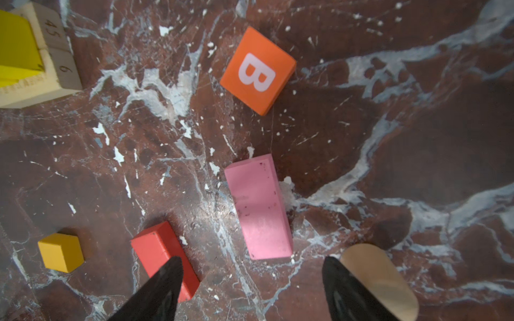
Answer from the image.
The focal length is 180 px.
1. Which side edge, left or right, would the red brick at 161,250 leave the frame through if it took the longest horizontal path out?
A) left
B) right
B
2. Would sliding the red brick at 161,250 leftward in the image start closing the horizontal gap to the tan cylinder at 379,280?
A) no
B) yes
A
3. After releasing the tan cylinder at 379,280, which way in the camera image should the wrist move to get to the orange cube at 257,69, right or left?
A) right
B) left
B
